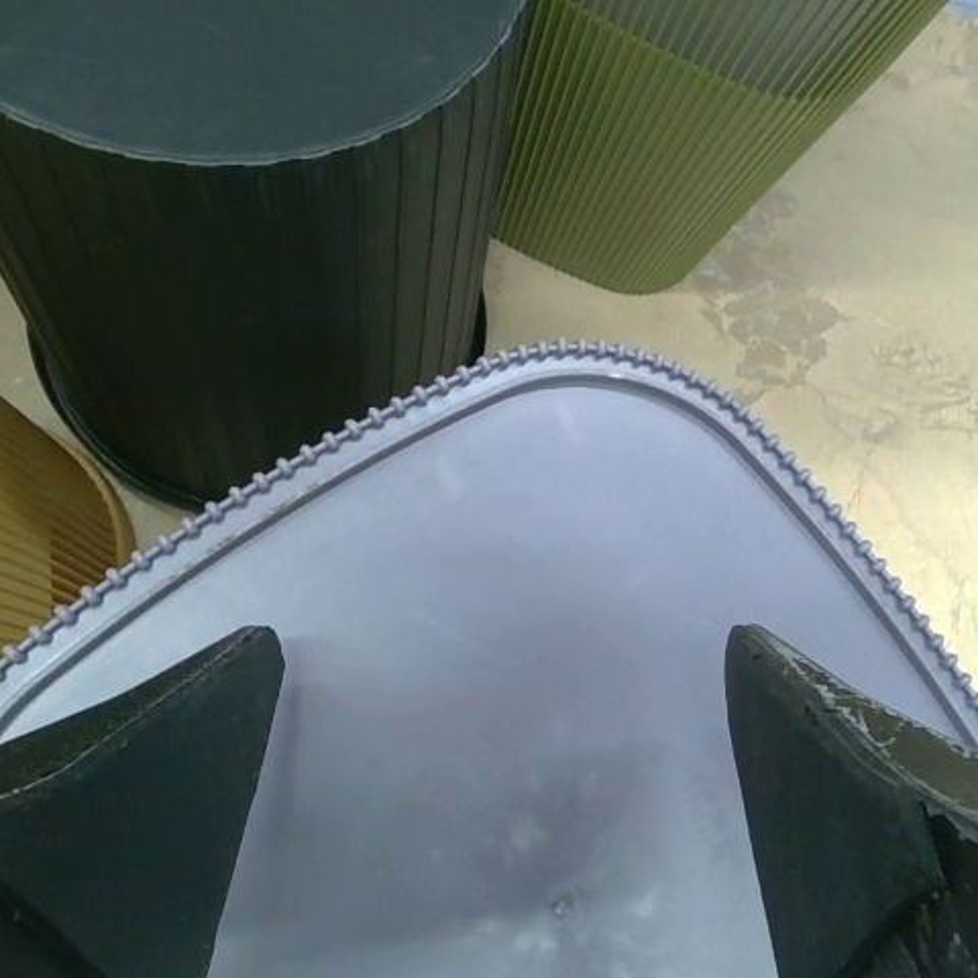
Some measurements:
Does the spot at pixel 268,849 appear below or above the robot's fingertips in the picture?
Below
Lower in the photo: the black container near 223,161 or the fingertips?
The fingertips
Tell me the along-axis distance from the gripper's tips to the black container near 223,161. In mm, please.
Around 124 millimetres
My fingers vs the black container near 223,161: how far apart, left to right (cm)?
Left 7.3 centimetres
